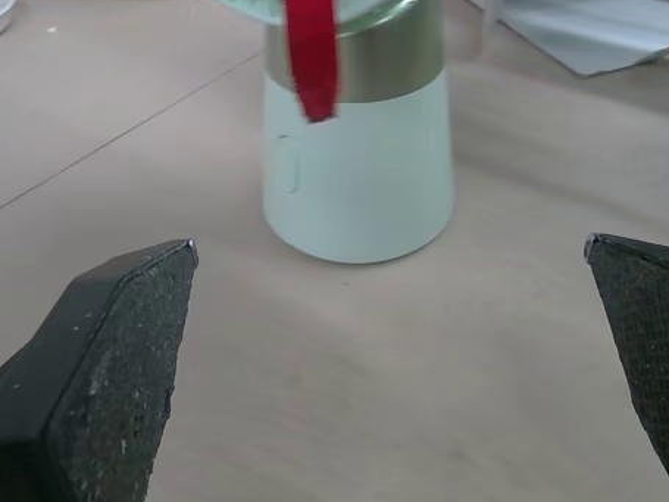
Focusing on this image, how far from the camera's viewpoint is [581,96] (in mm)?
299

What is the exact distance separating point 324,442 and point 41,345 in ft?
0.374

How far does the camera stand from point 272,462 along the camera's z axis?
162 mm

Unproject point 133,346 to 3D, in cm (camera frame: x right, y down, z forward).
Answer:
(-2.5, 1.2, 7.5)

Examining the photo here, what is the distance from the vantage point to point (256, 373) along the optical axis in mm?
184

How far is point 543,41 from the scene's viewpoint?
1.126 ft

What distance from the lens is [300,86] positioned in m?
0.108

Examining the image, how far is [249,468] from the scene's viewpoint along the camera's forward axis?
0.161m

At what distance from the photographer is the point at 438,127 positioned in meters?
0.203

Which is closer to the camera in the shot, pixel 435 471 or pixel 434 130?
pixel 435 471

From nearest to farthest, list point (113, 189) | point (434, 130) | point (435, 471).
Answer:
point (435, 471), point (434, 130), point (113, 189)

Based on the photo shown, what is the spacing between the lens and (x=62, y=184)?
26.1 centimetres

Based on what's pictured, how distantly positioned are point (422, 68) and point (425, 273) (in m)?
0.073

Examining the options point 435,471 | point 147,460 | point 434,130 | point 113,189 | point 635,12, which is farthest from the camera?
point 635,12

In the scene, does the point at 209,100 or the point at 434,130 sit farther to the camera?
the point at 209,100

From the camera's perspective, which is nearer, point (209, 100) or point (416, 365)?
point (416, 365)

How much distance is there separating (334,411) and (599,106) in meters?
0.219

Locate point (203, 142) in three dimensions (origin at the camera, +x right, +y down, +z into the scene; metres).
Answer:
(-0.063, -0.053, 0.281)

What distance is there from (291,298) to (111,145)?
0.138m

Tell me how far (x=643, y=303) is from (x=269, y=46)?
13.8 centimetres

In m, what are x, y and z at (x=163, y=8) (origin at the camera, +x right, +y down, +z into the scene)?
(-0.120, -0.171, 0.402)

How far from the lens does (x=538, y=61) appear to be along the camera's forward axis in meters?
0.329

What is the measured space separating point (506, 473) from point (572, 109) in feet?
0.667
